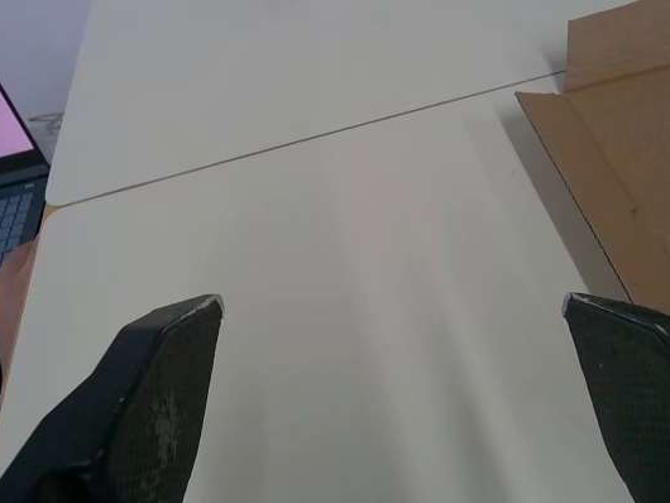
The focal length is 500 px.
What is the depth value of the spot at pixel 487,353? A rough figure will do.
20 cm.
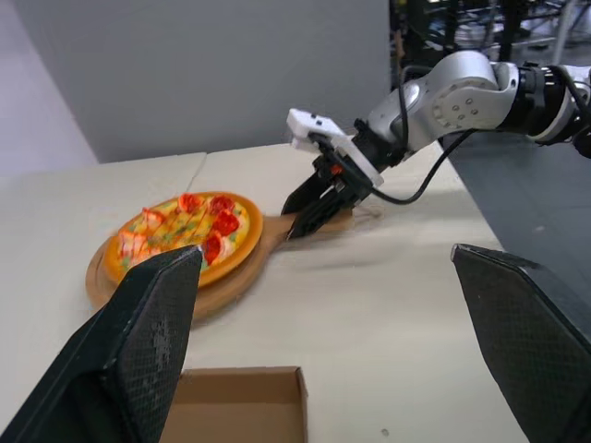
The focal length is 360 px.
What is the depth value of the spot at pixel 382,117? A rough figure will do.
35 cm.
